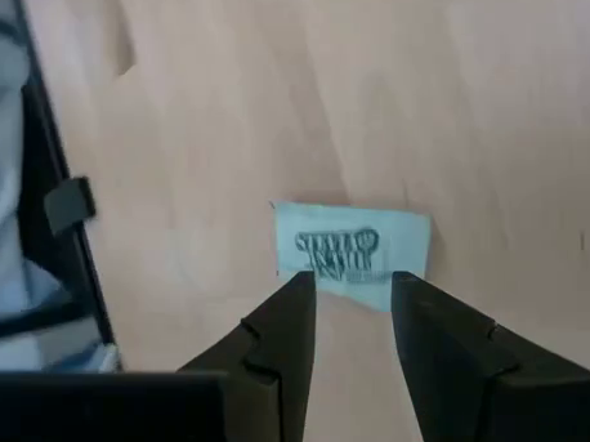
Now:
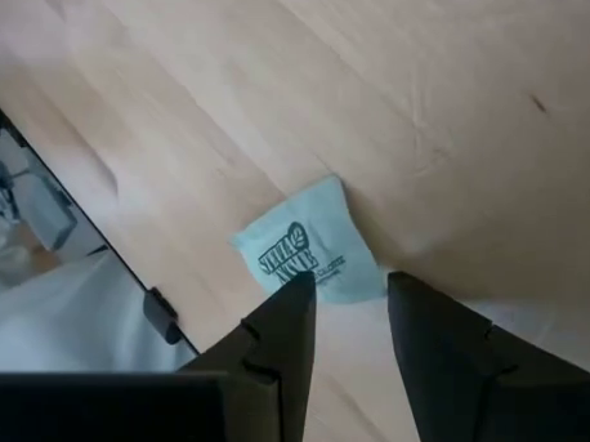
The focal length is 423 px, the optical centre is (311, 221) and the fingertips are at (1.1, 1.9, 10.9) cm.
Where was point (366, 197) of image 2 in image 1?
[444, 241]
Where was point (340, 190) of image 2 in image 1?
[429, 227]
